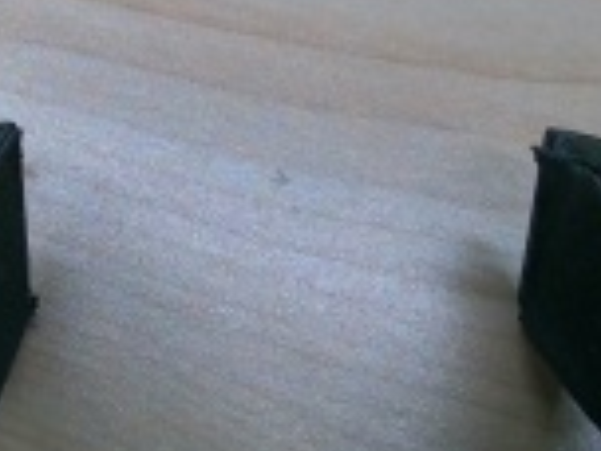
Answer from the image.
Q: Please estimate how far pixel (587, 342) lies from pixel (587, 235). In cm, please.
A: roughly 1.0 cm
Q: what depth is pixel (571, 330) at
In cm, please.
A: roughly 8.7 cm
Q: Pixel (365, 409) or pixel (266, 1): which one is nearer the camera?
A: pixel (365, 409)
